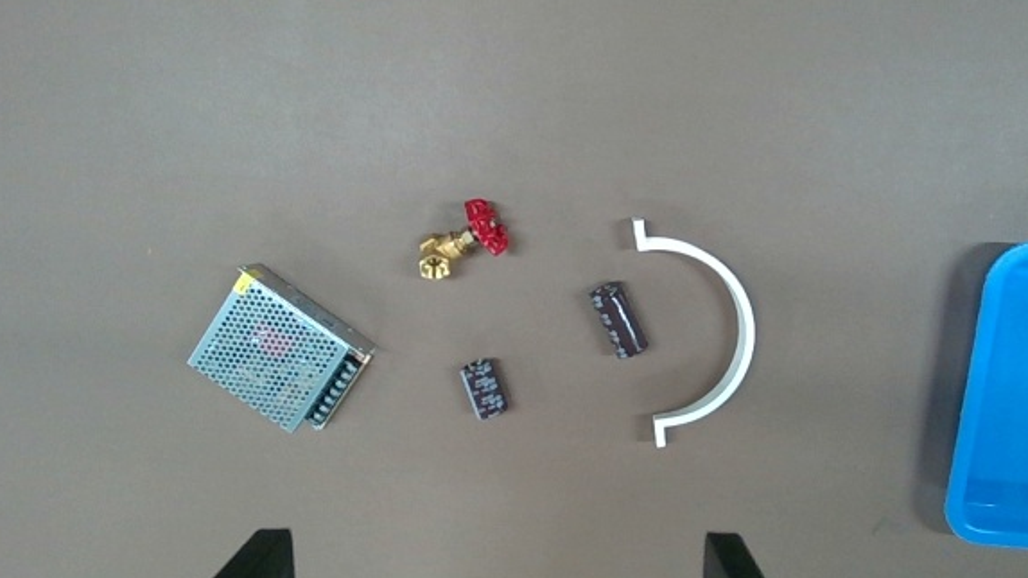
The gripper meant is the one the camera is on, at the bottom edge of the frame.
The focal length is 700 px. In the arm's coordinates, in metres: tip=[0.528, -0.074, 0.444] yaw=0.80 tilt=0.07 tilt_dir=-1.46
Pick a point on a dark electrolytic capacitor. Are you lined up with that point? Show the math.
Dark electrolytic capacitor: at (610, 300)
Going straight down, the gripper lands at: (553, 305)
Error right in the image ≈ 0.049 m
Error up in the image ≈ 0.007 m
Image right, in the arm's axes = (cos(yaw), sin(yaw)) = (cos(0.80), sin(0.80)) = (0.697, 0.717)
Image up, in the arm's axes = (-sin(yaw), cos(yaw)) = (-0.717, 0.697)
Move = error right · image right + error up · image up = 0.049 · (0.697, 0.717) + 0.007 · (-0.717, 0.697) = (0.029, 0.040) m
New position = tip + move = (0.528, -0.074) + (0.029, 0.040) = (0.557, -0.034) m
Length of the move = √(0.029² + 0.040²) = 0.049 m
Lined up (within 0.02 m)? 0.049 ≥ 0.02, so no
